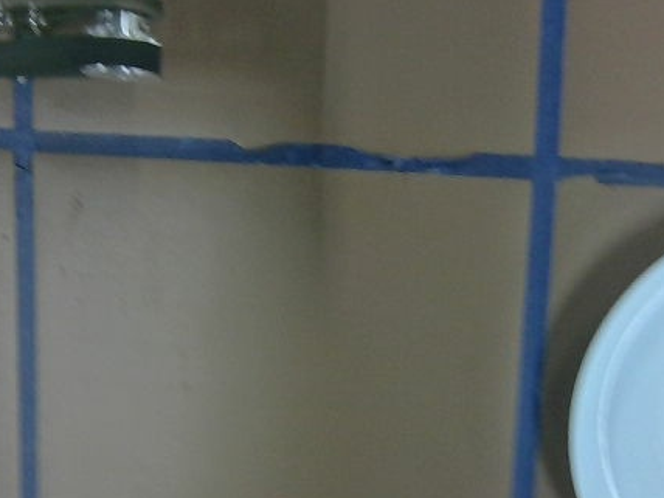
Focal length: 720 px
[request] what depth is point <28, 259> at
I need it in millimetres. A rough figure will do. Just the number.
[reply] 366
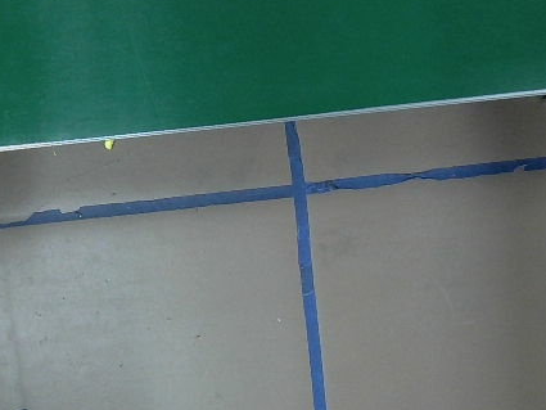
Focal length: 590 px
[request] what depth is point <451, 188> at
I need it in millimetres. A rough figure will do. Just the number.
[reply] 480
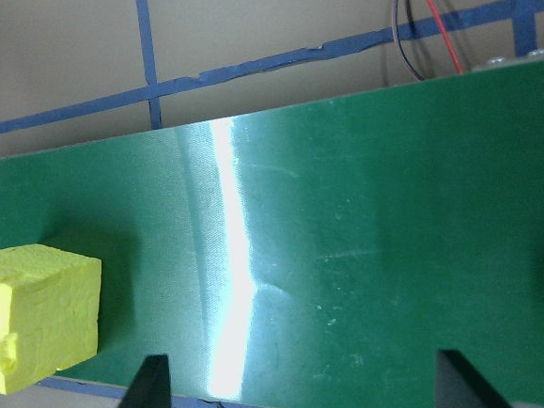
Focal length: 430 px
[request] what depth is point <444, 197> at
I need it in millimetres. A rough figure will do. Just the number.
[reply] 178
